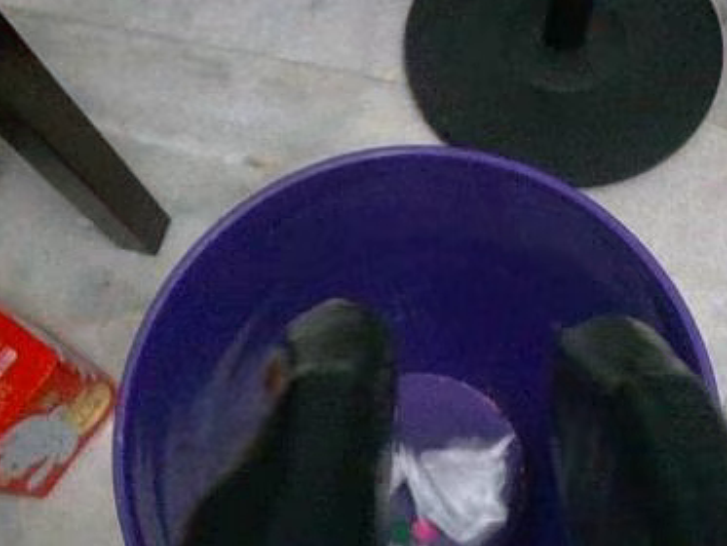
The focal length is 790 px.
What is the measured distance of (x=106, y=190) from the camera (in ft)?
1.929

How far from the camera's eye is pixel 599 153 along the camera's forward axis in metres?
0.675

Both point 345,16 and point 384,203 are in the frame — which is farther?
point 345,16

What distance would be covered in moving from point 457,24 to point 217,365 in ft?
1.452

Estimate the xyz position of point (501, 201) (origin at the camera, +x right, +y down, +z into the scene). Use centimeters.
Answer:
(7.0, -3.5, 39.7)

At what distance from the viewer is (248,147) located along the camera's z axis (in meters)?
0.719

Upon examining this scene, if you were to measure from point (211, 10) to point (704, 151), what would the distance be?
47.0cm

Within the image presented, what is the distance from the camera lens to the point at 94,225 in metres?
0.705

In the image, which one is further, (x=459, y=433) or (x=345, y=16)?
(x=345, y=16)

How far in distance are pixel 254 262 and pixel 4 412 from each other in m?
0.260

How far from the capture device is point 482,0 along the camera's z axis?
726 mm

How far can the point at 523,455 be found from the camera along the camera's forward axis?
23.50 inches

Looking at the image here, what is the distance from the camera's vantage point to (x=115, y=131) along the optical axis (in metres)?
0.733

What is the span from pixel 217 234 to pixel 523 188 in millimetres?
145

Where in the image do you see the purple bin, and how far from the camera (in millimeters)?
(184, 410), 387 millimeters

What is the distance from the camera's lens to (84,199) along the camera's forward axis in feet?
1.946

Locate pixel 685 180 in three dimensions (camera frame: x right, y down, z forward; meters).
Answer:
(0.280, -0.080, 0.681)

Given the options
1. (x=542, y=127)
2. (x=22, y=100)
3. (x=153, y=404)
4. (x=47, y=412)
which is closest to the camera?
(x=153, y=404)
